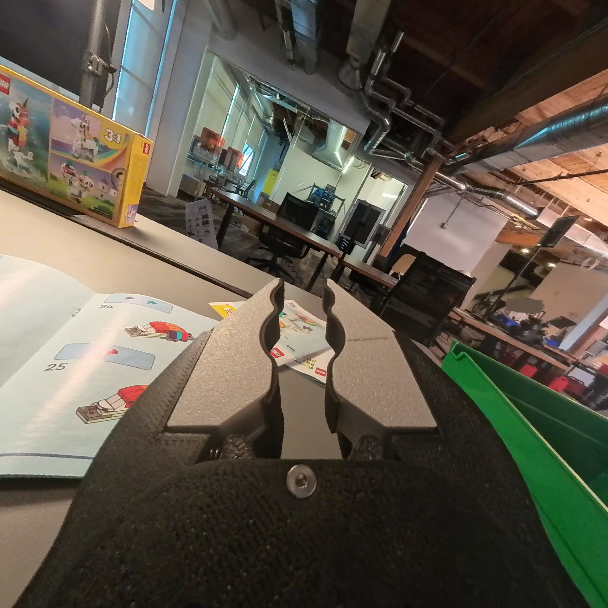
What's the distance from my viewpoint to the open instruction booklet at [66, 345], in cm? 17.4 cm
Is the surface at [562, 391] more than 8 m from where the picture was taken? no
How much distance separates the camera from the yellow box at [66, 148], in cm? 36.3 cm
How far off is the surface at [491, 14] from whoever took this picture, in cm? 265.1 cm
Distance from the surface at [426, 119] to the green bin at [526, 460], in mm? 5586 mm
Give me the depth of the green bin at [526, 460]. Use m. 0.141 m
